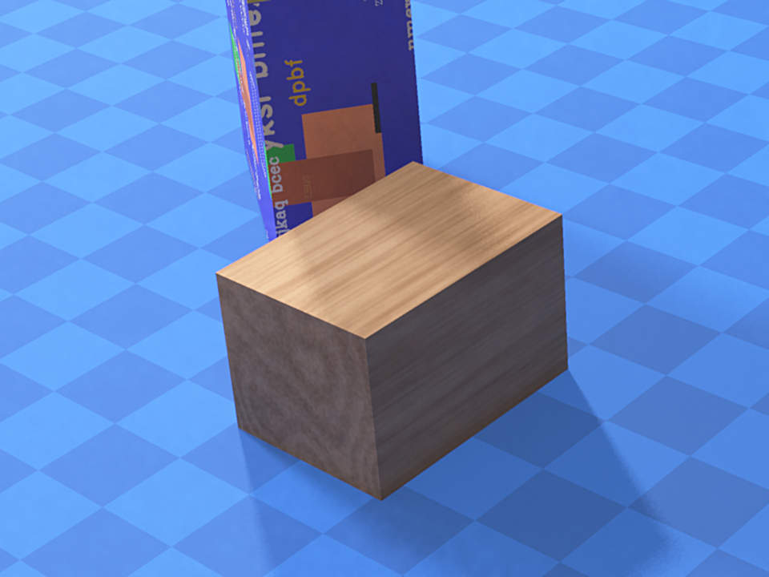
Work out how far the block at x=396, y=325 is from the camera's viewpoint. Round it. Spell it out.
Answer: thirty-nine centimetres
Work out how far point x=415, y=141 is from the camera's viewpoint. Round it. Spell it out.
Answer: forty-six centimetres
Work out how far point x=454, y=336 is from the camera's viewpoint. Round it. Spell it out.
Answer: forty-one centimetres
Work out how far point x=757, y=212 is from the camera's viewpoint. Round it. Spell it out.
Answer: fifty centimetres
